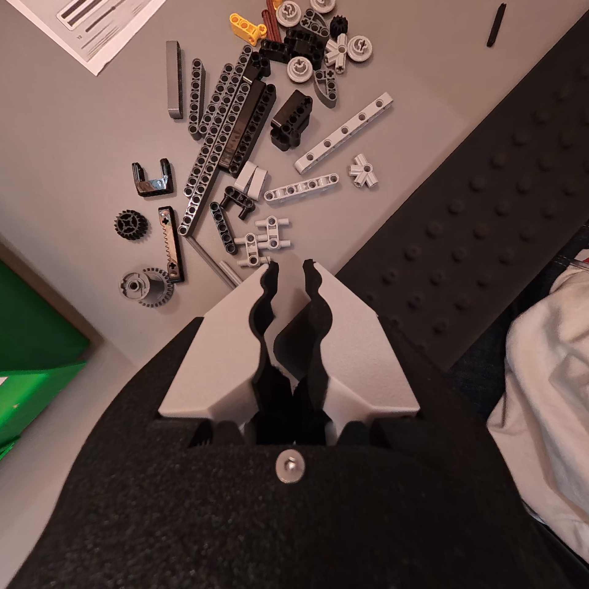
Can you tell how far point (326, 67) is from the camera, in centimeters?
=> Around 18.7 cm.
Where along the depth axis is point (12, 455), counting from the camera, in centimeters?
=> Maybe 17.7 cm.
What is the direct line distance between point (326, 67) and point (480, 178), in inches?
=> I'd say 5.5 in.
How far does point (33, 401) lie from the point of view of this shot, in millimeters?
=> Roughly 137 mm.
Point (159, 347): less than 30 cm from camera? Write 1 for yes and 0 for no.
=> 1
